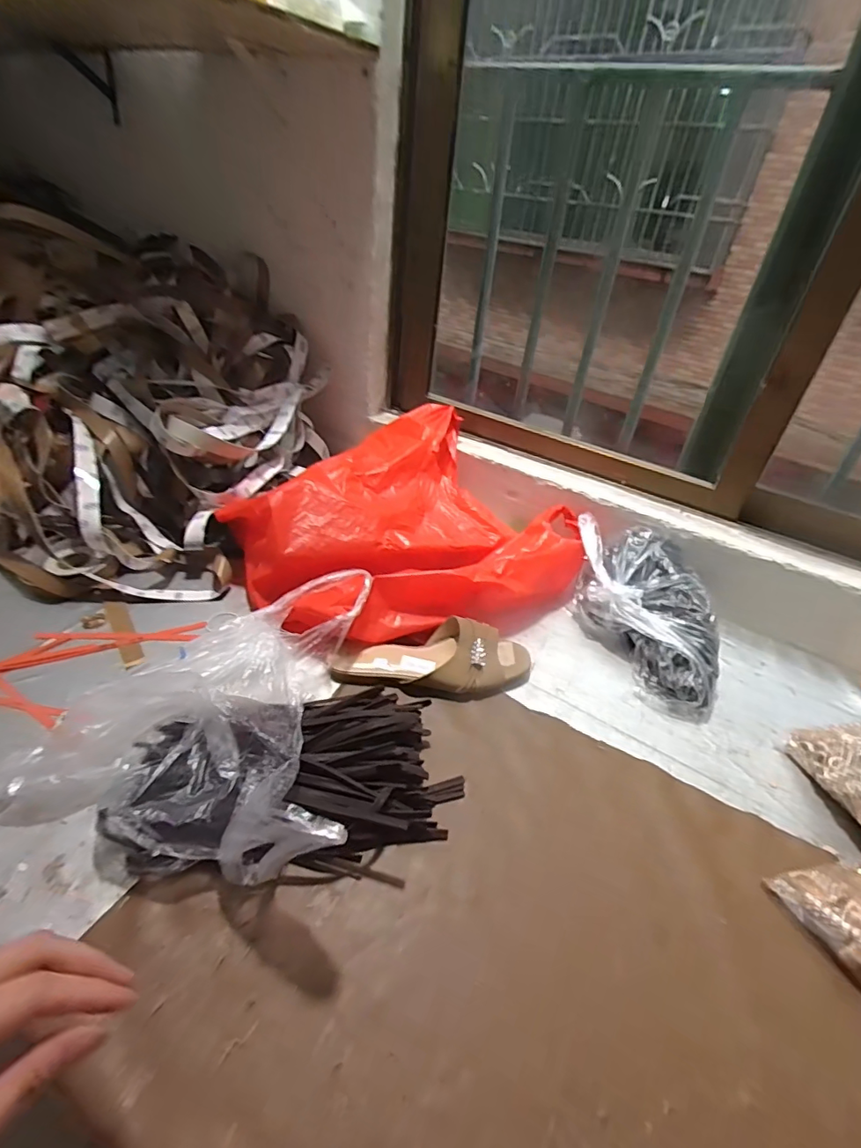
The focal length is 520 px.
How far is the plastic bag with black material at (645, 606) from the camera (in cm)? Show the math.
Edge pixels: (579, 516), (707, 719)
Real span ≈ 32.2 cm
Span in pixels = √((707 − 579)² + (719 − 516)²) = 240 px
Distance from the camera = focal length × real span ÷ span in pixels = 520 × 32.2 ÷ 240 = 69.8 cm
